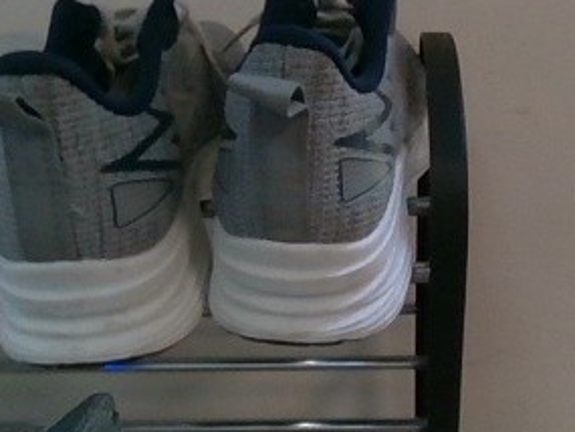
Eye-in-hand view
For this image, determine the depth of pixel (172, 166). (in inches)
About 13.3 in.
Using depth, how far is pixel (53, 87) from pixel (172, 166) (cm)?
Roughly 5.8 cm in a straight line.
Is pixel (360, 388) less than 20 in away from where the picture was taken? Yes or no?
No
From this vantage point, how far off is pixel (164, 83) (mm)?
It's about 333 mm away.
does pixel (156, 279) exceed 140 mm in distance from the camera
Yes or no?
Yes
